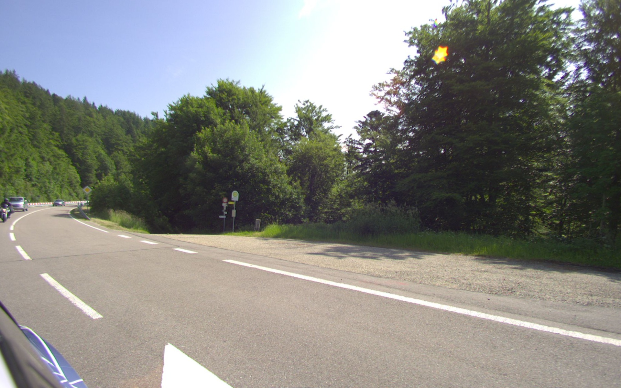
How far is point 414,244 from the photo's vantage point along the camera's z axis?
49.0ft

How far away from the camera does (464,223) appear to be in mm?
22765

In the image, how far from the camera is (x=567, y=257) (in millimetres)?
11951

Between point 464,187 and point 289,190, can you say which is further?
point 289,190

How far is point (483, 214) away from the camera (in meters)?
19.9

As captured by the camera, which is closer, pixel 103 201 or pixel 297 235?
pixel 297 235

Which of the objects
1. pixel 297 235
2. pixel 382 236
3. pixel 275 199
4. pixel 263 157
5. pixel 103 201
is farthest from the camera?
pixel 103 201

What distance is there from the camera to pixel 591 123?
1328 centimetres

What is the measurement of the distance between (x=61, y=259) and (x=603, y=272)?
15806 mm

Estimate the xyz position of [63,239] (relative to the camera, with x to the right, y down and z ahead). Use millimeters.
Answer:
(-10145, 1897, 13517)

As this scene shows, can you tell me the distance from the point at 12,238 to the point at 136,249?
7439 millimetres

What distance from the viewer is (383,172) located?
32.8 meters

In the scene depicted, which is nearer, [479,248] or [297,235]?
[479,248]

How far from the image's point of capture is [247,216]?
2552 centimetres

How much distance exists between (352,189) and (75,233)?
26.2m

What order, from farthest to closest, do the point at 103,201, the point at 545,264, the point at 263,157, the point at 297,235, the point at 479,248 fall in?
the point at 103,201 → the point at 263,157 → the point at 297,235 → the point at 479,248 → the point at 545,264

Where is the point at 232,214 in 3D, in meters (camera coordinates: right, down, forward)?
(-5.77, 1.65, 25.31)

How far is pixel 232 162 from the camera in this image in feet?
84.1

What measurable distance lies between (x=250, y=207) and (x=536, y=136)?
19042 mm

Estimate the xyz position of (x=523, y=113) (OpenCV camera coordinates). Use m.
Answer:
(14.62, -5.18, 21.71)

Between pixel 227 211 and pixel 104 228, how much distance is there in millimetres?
8136

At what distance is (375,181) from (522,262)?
978 inches

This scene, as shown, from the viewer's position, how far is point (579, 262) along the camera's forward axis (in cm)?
1139
